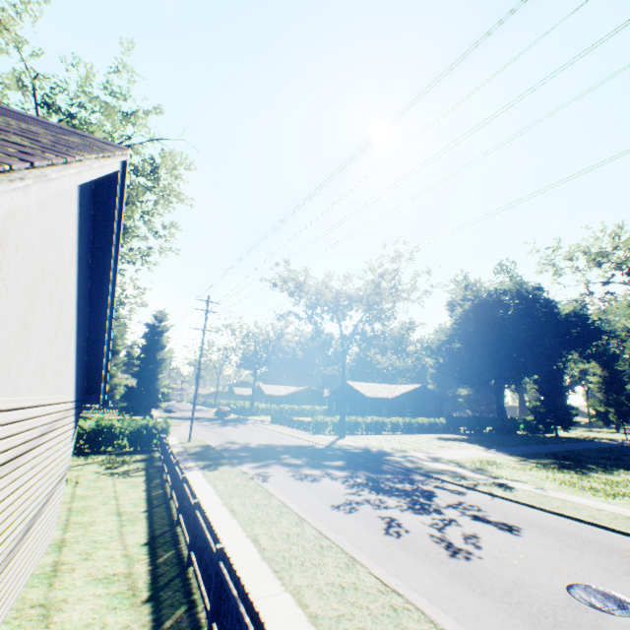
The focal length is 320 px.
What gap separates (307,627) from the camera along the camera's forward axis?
5062mm

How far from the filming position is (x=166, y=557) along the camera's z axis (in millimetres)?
7223

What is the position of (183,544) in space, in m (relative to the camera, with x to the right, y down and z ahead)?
(-3.28, 5.74, 7.87)

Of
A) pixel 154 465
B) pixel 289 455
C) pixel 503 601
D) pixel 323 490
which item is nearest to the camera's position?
pixel 503 601

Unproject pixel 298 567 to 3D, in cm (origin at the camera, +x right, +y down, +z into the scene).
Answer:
(-35, 549, 684)

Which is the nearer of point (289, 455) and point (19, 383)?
point (19, 383)

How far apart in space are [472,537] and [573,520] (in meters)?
4.87

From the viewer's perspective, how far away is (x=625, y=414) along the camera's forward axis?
1876 inches

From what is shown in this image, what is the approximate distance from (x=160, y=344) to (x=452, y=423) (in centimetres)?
4325

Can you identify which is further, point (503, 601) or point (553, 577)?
point (553, 577)

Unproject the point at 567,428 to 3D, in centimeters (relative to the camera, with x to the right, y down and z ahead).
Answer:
(3610, 1625, 4503)

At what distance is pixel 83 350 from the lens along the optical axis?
7414 mm

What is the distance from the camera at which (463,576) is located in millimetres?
6980

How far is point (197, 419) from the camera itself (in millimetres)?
47219

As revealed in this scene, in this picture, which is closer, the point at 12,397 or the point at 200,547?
the point at 12,397

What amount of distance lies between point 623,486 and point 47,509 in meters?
23.6

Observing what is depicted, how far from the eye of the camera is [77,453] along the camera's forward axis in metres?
18.6

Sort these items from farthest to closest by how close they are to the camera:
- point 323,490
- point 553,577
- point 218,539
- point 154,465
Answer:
point 154,465, point 323,490, point 553,577, point 218,539

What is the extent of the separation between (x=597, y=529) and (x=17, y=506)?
49.8ft

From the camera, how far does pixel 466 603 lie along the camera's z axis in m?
6.02

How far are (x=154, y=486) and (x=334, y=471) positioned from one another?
28.6 feet

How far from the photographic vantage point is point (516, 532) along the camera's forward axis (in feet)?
31.5

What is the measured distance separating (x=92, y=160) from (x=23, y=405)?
132 inches
